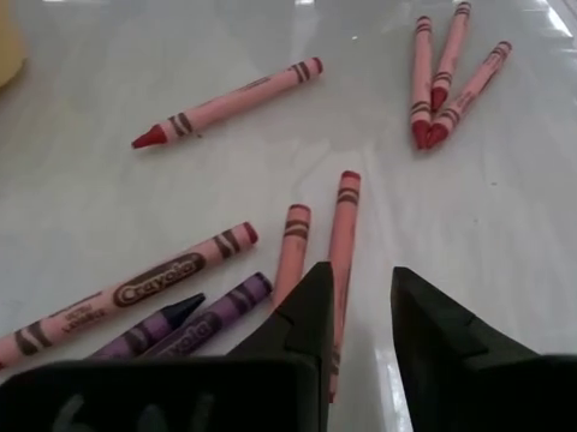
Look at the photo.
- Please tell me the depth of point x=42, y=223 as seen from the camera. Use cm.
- Maybe 14.7 cm.
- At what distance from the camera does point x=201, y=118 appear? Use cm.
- Somewhere near 16.8 cm.
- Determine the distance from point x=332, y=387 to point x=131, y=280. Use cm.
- Straight line: 7.2 cm.
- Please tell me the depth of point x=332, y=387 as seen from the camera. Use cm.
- I'd estimate 11.5 cm.
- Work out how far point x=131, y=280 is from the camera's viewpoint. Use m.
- Roughly 0.131 m from the viewpoint.
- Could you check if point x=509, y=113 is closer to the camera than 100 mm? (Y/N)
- N
